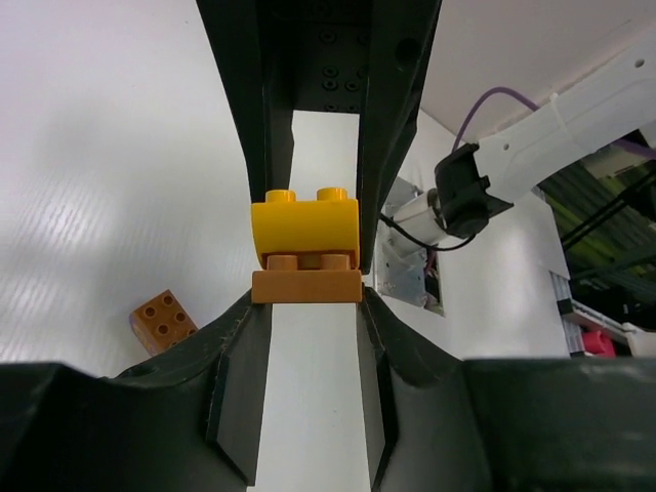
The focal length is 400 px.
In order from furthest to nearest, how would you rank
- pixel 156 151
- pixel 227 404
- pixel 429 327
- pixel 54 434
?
pixel 429 327, pixel 156 151, pixel 227 404, pixel 54 434

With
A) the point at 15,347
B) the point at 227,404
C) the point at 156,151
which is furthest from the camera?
the point at 156,151

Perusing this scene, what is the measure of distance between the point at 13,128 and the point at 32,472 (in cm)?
36.8

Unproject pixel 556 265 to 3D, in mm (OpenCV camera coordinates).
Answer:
(488, 43, 869)

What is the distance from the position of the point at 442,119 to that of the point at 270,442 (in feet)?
2.087

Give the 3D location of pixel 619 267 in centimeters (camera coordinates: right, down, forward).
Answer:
(197.0, 14.1, 272.2)

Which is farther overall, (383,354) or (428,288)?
(428,288)

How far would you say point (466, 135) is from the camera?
2.569 feet

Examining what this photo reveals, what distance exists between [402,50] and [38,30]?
37.9 centimetres

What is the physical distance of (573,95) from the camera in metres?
0.354

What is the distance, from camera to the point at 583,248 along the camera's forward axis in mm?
3126

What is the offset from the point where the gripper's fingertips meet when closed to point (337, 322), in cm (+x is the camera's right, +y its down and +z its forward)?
(1.3, 6.4, 28.7)

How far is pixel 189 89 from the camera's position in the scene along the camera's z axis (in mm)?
427

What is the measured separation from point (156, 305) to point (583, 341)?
2.776ft

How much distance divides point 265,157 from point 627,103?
13.08 inches

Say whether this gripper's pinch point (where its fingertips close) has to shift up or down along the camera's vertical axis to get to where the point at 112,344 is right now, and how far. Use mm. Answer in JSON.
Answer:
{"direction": "down", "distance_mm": 54}

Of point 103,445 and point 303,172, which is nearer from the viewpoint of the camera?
point 103,445

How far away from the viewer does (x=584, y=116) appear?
347mm

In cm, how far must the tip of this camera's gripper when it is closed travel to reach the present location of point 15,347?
23.4

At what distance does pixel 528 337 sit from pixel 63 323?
66.8 cm

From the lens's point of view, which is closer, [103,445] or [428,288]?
[103,445]

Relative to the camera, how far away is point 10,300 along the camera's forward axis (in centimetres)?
26.7

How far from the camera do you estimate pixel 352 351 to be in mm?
434

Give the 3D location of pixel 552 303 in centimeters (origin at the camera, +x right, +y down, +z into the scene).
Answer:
(43.8, 11.4, 79.1)

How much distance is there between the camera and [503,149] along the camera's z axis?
40.4cm

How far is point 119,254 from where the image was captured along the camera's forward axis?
1.057 ft

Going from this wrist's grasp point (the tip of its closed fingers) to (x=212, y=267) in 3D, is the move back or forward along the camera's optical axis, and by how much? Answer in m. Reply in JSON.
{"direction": "forward", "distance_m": 0.220}
